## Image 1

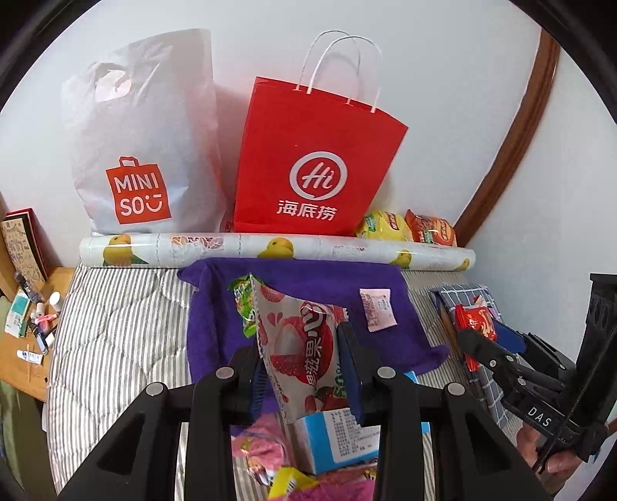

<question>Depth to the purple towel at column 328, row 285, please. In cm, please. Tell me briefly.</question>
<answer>About 39.1 cm from the camera.</answer>
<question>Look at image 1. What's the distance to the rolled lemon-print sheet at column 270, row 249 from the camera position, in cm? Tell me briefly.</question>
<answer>It's 34.2 cm away.</answer>
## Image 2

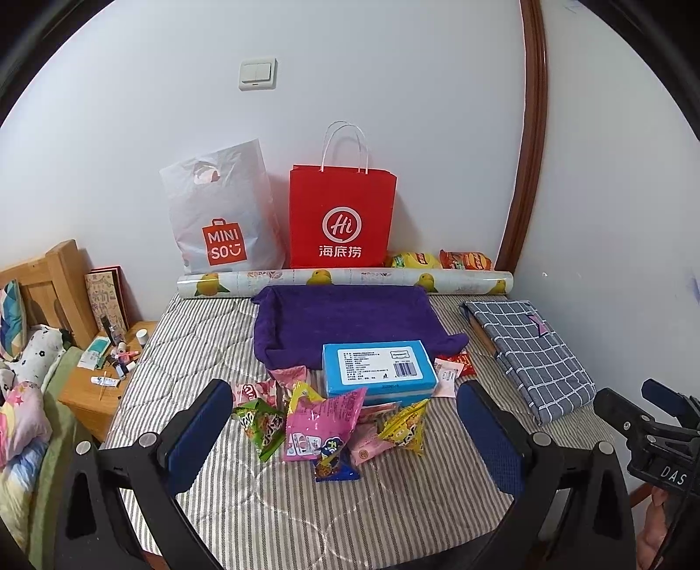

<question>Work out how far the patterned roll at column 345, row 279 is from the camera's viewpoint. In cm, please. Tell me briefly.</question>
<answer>Its depth is about 58.2 cm.</answer>
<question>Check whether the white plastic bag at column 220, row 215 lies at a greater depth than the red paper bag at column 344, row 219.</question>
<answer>no</answer>
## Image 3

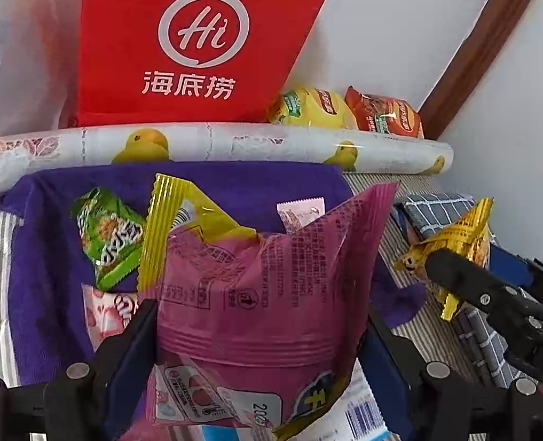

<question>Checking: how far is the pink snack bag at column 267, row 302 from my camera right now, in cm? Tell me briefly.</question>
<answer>8.9 cm.</answer>
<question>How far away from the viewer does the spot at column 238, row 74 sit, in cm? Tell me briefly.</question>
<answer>Around 31.3 cm.</answer>
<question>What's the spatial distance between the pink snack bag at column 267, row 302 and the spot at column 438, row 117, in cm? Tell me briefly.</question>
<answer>Somewhere around 73.7 cm.</answer>
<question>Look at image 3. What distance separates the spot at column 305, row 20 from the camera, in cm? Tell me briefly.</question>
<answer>I'd say 28.4 cm.</answer>
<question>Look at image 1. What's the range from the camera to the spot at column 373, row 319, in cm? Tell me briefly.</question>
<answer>Close to 35.8 cm.</answer>
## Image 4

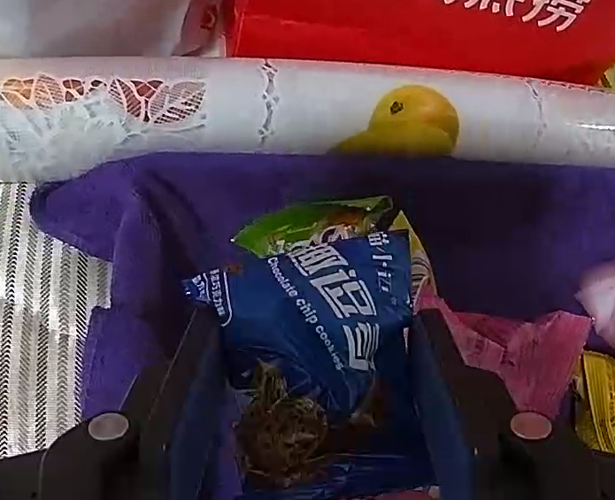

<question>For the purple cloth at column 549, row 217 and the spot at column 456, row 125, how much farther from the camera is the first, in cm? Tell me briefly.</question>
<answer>My estimate is 4.9 cm.</answer>
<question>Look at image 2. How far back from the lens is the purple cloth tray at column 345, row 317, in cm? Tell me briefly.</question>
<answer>The purple cloth tray at column 345, row 317 sits about 54.4 cm away.</answer>
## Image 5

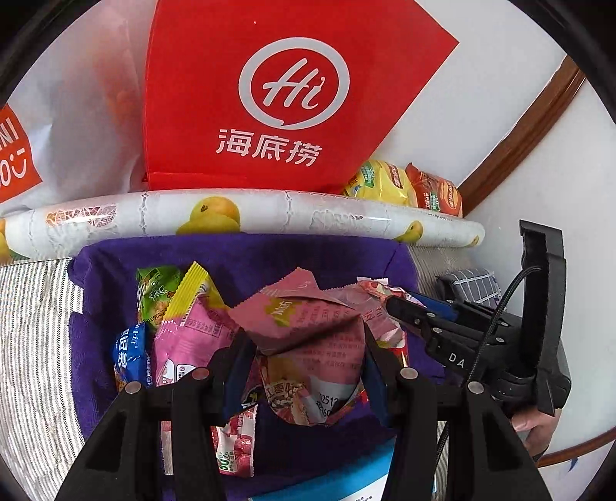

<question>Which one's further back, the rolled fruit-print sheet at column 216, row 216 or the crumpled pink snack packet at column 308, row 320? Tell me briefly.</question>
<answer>The rolled fruit-print sheet, I'd say.</answer>
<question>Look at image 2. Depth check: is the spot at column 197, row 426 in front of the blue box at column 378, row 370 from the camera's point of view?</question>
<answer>yes</answer>
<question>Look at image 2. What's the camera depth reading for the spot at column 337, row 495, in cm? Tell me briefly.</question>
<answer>The spot at column 337, row 495 sits about 26.0 cm away.</answer>
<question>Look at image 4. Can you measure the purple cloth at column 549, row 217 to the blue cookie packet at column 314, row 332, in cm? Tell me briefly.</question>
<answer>Close to 19.8 cm.</answer>
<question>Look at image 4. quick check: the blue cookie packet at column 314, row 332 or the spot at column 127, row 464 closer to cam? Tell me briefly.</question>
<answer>The spot at column 127, row 464, I think.</answer>
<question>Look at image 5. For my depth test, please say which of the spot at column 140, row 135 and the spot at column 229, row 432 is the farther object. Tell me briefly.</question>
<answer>The spot at column 140, row 135 is the more distant one.</answer>
